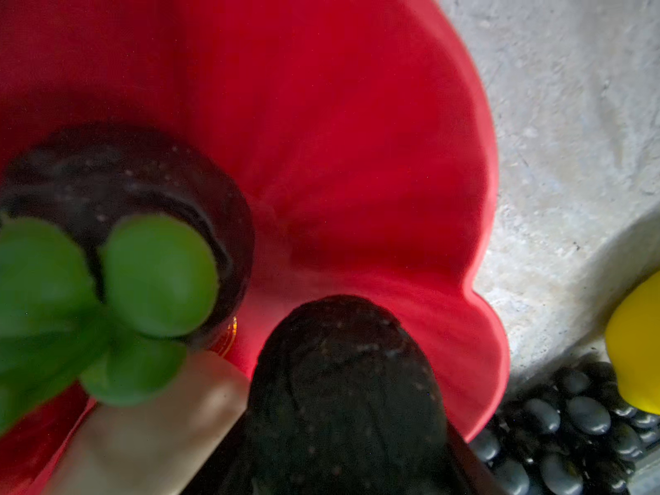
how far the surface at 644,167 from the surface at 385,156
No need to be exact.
14 centimetres
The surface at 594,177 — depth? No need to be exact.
12 centimetres
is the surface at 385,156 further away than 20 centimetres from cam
no
